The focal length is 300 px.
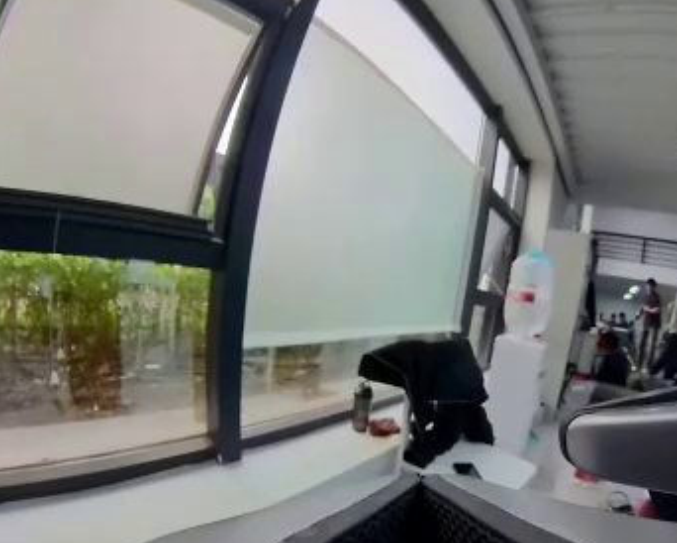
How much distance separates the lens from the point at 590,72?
1491mm

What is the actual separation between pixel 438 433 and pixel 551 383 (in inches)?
77.57

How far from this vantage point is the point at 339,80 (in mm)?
1131

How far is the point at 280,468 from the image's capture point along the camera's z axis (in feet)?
2.743

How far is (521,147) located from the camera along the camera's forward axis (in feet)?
8.062

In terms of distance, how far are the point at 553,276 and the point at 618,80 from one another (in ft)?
5.288

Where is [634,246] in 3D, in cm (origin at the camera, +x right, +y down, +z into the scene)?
(613.7, -85.0, 450.6)

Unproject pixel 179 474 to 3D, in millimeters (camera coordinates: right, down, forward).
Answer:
(-500, 560, 737)

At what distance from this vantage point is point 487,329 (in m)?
2.383

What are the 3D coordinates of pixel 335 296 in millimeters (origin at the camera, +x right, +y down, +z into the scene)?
(-14, 100, 1245)

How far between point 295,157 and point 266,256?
1.159ft

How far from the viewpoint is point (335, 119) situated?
1.144 metres

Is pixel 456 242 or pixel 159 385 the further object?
pixel 456 242

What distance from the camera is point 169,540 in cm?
49.4

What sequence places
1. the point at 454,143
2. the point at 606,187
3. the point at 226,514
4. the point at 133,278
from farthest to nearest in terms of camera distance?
the point at 606,187 > the point at 454,143 > the point at 133,278 > the point at 226,514

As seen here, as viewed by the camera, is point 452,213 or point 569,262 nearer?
point 452,213

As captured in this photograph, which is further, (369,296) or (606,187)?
(606,187)

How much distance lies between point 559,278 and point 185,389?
2.804 metres

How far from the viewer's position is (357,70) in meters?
1.180

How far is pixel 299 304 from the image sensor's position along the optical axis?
1133 mm

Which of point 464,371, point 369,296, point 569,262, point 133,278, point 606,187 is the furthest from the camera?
point 606,187

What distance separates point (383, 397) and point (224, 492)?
0.919 m

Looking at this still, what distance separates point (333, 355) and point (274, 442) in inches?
17.22
